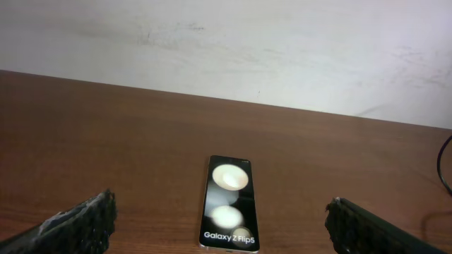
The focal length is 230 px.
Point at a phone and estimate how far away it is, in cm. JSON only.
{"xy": [228, 233], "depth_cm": 27.5}
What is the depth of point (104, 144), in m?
0.382
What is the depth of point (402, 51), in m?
0.580
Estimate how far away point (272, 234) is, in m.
0.285
